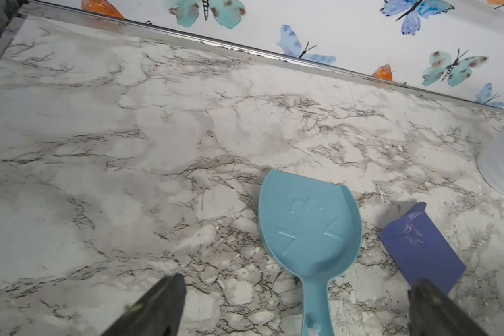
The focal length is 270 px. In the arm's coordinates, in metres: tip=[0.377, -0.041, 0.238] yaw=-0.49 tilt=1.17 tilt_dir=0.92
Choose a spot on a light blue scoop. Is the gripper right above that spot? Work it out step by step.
Light blue scoop: at (308, 230)
Spot straight below the gripper: (212, 334)
Gap right in the image ≈ 0.101 m
Gap up in the image ≈ 0.104 m
Image right, in the arm's axes = (cos(yaw), sin(yaw)) = (cos(-0.49), sin(-0.49)) = (0.882, -0.471)
Image up, in the arm's axes = (-sin(yaw), cos(yaw)) = (0.471, 0.882)
Move = gap right × image right + gap up × image up = 0.101 × (0.882, -0.471) + 0.104 × (0.471, 0.882) = (0.138, 0.044) m
Goal = tip + move = (0.377, -0.041) + (0.138, 0.044) = (0.515, 0.003) m
Distance to move = √(0.138² + 0.044²) = 0.145 m
Lined up (within 0.02 m)? 0.145 ≥ 0.02, so no
